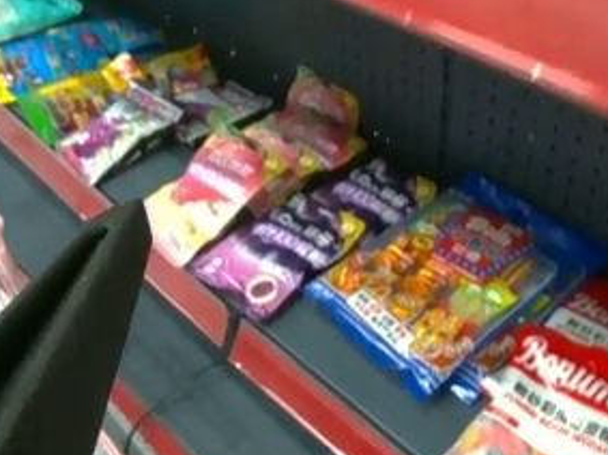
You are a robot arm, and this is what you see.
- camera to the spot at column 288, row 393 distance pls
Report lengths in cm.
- 62.7 centimetres.
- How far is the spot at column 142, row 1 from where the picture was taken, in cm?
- 112.5 centimetres.
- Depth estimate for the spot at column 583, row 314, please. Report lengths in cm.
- 60.9 centimetres.
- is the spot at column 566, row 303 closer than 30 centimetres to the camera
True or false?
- False.
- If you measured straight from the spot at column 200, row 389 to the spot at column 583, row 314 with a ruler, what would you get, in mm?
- 643 millimetres.
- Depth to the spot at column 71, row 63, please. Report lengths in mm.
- 1002 millimetres.
